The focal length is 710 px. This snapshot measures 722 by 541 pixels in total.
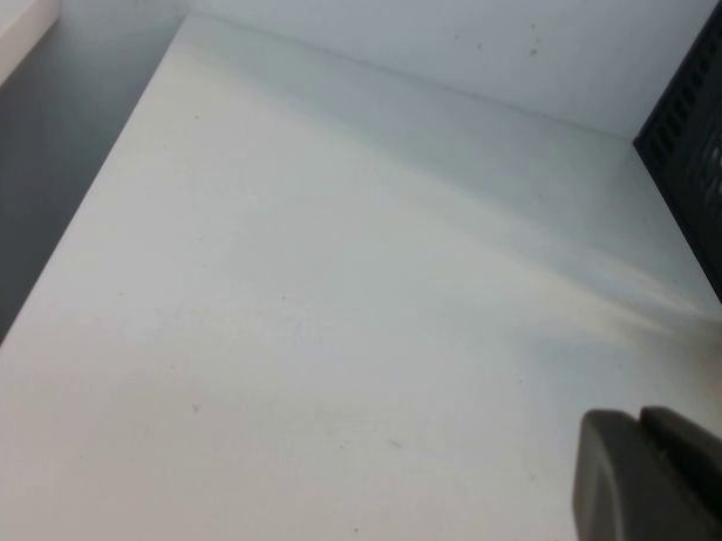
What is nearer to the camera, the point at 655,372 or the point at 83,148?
the point at 655,372

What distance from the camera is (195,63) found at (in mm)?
493

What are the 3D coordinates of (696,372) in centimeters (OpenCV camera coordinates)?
(19.0, 5.8, 40.5)

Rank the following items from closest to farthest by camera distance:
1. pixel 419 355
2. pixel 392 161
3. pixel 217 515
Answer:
pixel 217 515
pixel 419 355
pixel 392 161

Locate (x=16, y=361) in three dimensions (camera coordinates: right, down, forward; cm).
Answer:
(-13.1, 3.5, 27.1)

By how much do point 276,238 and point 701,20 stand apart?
400 mm

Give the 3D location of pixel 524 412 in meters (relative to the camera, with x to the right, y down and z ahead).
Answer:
(0.078, 0.068, 0.338)

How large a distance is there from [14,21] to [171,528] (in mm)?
369

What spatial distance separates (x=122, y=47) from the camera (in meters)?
0.56

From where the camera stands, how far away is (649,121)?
2.001 feet

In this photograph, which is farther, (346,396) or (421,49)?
(421,49)

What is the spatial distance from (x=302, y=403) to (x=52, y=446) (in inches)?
3.86

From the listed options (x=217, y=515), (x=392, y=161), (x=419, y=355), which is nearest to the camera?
(x=217, y=515)

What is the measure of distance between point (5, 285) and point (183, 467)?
1.827ft

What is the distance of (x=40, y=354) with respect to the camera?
0.908 feet

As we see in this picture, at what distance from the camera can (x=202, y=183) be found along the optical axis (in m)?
0.40

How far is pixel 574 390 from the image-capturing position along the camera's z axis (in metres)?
0.36

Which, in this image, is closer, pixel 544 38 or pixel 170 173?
pixel 170 173

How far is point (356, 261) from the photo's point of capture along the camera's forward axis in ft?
1.26

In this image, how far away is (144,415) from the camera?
27.1 cm

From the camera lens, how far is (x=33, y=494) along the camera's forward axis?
0.770 feet

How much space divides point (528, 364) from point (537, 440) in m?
0.05

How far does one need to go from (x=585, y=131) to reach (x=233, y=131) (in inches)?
12.76
